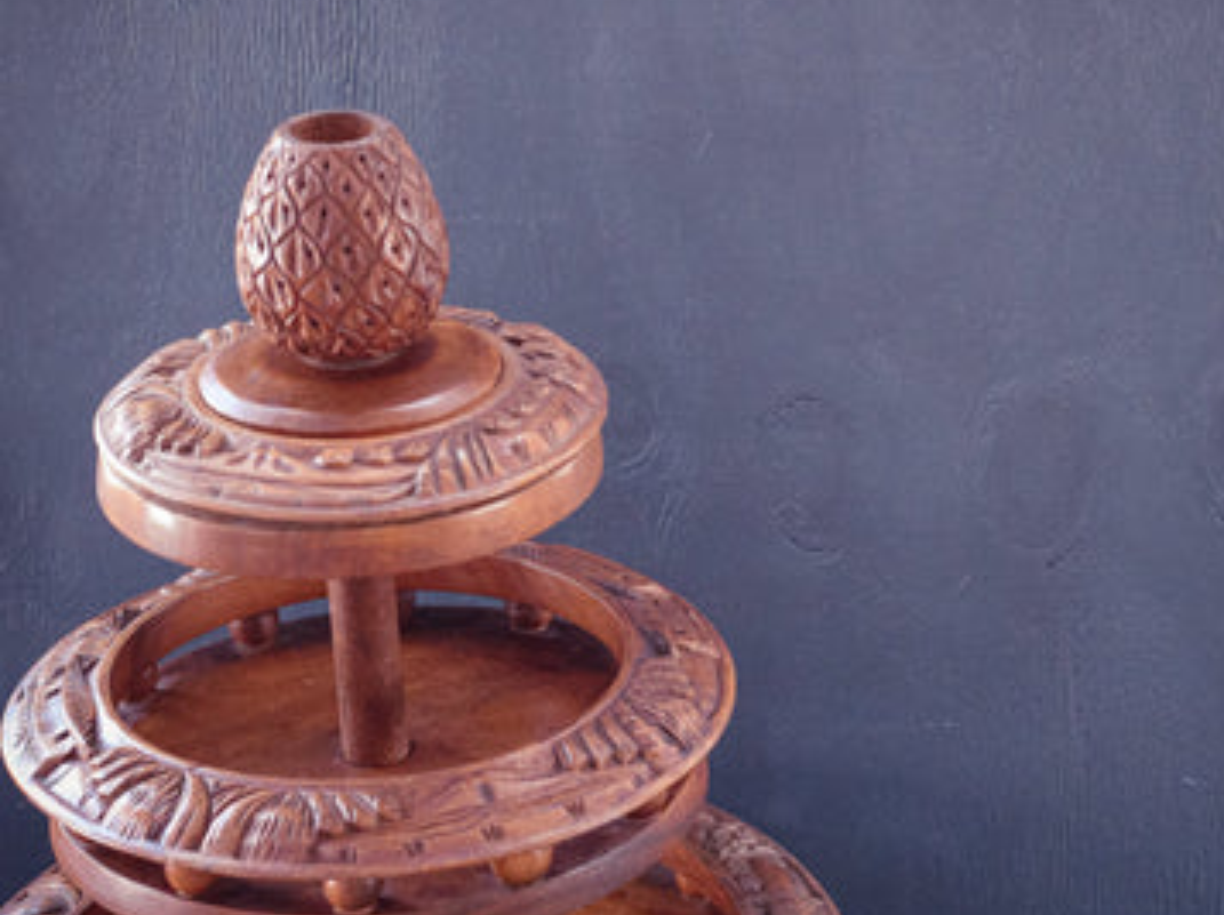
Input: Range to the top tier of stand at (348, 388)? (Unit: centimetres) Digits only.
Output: 107.0
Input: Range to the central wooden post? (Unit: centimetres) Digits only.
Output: 113.1
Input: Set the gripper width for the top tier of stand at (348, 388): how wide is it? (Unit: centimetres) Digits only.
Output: 16.0
